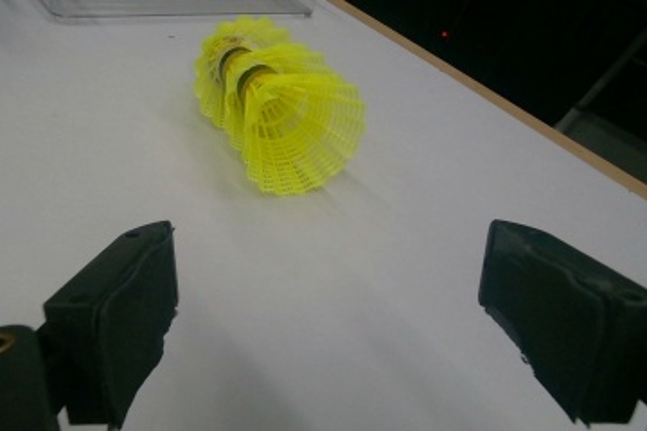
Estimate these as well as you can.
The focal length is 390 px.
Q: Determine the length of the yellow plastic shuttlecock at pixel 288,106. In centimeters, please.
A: 10.8 centimetres
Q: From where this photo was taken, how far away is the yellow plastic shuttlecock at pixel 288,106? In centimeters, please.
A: 22.2 centimetres
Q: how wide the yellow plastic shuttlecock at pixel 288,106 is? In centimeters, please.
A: 6.5 centimetres
